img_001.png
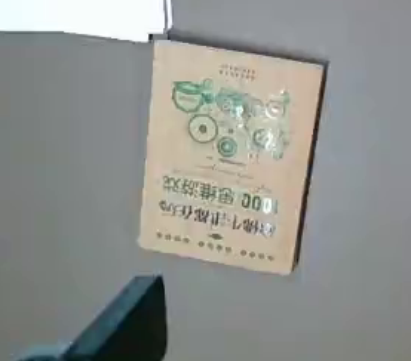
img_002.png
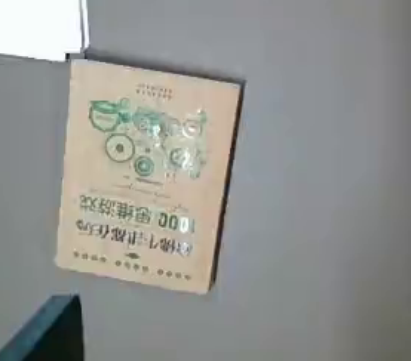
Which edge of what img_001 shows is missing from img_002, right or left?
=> Left.
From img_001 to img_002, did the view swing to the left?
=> No.
